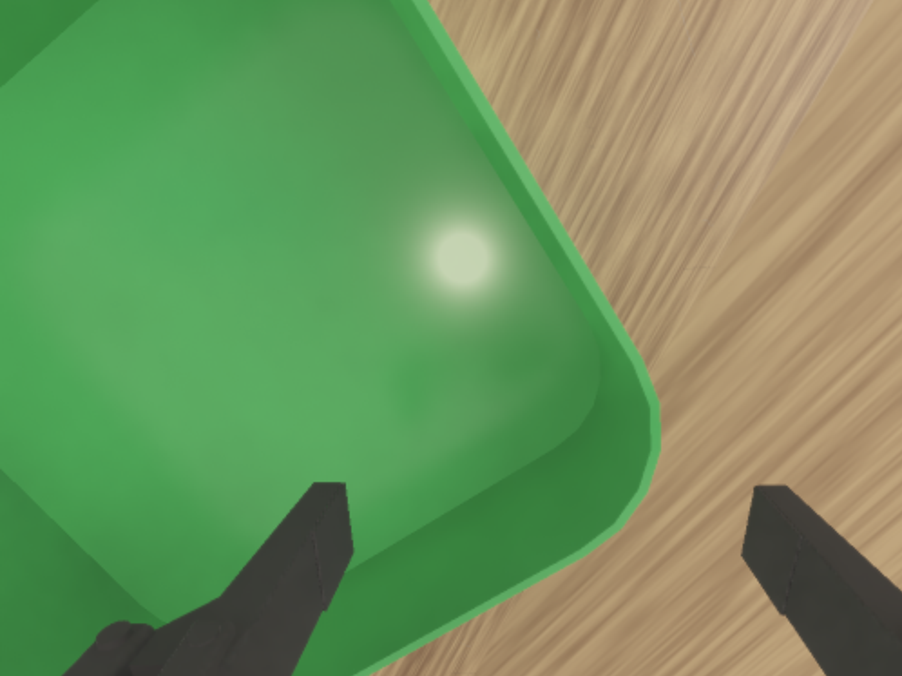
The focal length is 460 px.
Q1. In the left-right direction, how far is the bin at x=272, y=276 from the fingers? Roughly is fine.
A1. 93 millimeters left

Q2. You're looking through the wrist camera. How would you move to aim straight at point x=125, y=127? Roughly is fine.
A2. 135 millimeters left and 106 millimeters up

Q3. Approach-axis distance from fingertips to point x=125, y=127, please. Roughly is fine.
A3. 56 millimeters

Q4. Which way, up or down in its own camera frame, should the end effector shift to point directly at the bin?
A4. up

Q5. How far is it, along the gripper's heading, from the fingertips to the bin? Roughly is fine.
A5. 53 millimeters

